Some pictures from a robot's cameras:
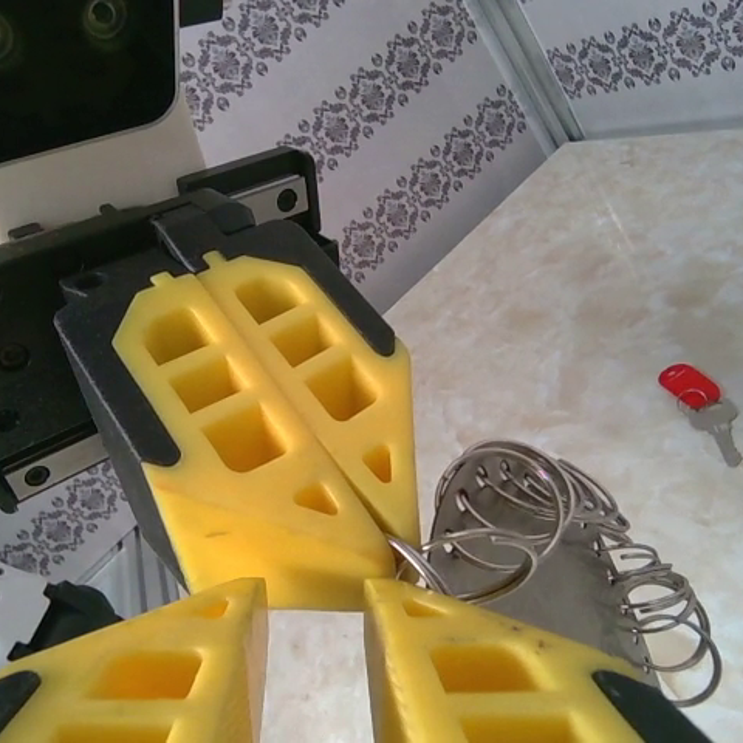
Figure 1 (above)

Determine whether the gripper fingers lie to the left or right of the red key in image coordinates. left
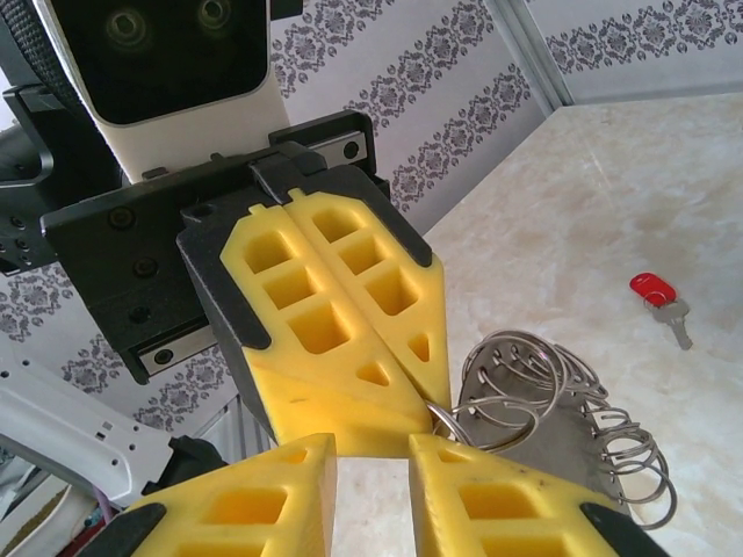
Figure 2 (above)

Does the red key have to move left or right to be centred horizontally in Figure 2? left
